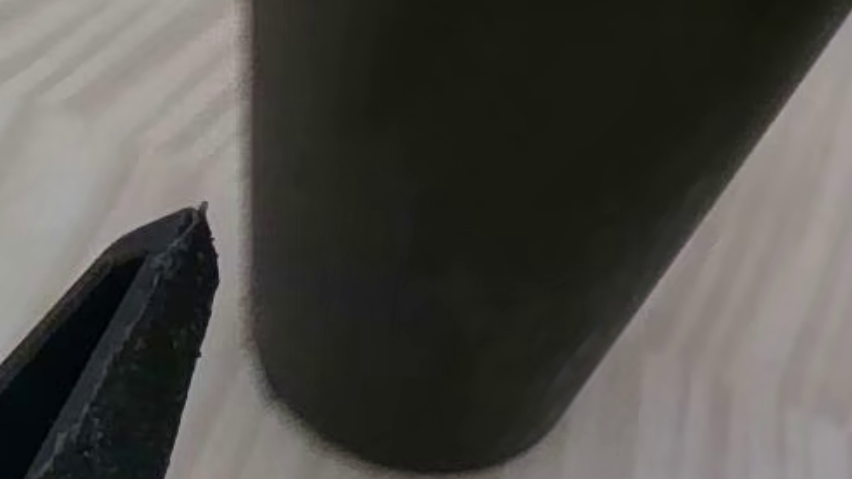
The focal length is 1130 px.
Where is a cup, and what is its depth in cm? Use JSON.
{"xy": [530, 73], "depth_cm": 12.4}
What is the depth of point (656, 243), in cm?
15.8
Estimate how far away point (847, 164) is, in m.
0.289
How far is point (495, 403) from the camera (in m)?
0.184
